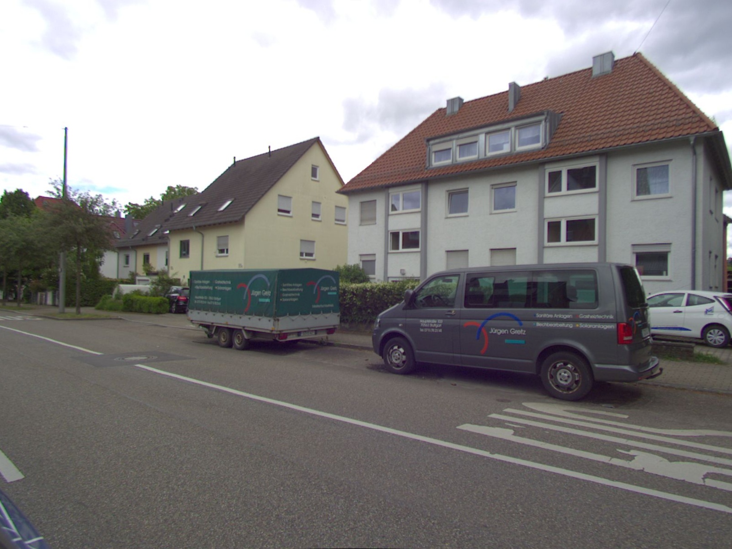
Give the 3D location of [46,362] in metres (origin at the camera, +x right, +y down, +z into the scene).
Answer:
(-6.57, 1.76, 9.29)

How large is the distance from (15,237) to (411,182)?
29000 millimetres

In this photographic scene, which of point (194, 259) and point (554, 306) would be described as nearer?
point (554, 306)

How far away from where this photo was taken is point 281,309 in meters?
10.7

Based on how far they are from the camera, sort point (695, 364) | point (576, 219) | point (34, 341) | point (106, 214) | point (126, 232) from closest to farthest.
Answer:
point (695, 364)
point (34, 341)
point (576, 219)
point (106, 214)
point (126, 232)

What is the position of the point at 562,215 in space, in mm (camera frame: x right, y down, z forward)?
(7550, -2211, 17619)

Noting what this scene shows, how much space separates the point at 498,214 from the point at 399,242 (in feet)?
17.0

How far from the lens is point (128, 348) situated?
12010 millimetres

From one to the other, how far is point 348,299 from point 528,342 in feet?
26.9

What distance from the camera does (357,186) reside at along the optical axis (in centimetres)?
2474

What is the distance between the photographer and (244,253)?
2781 cm

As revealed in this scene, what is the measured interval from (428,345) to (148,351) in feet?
24.8

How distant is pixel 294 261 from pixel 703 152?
2246 centimetres

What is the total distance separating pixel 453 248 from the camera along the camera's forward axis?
20988 mm

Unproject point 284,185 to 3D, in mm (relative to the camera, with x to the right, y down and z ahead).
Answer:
(-5384, -5742, 30173)

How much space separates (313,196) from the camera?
32132mm

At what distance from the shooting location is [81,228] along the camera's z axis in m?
23.0

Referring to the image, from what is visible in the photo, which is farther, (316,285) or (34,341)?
(34,341)

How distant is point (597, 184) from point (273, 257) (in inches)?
758

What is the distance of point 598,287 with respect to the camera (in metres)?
6.31

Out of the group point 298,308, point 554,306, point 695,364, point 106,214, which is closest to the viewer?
point 554,306

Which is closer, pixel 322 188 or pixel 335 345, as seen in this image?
pixel 335 345

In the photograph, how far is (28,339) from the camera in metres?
13.9
